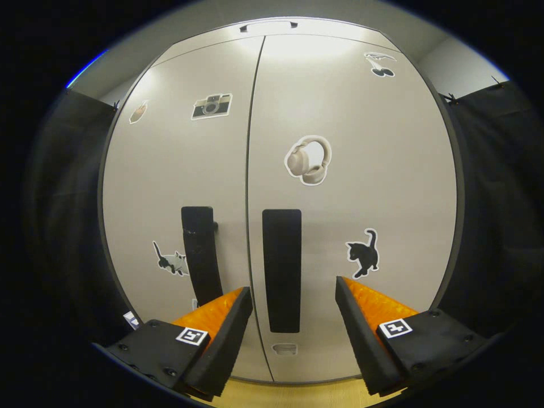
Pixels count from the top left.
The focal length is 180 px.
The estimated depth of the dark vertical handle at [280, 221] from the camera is 14 centimeters.
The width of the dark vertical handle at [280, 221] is 3 centimeters.
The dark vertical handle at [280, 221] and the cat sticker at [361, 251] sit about 10 centimeters from each other.
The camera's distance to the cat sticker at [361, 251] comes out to 18 centimeters.
